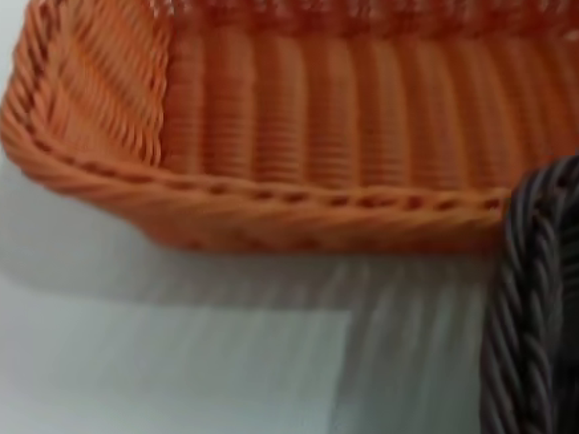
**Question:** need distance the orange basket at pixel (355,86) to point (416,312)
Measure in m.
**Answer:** 0.124 meters

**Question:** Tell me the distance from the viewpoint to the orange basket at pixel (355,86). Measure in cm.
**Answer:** 39.5 centimeters

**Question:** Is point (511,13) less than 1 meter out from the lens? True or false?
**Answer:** True

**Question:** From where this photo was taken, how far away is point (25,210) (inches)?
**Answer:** 14.3 inches

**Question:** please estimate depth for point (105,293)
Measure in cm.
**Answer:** 33.8 centimeters

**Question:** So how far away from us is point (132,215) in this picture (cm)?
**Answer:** 28.4 centimeters

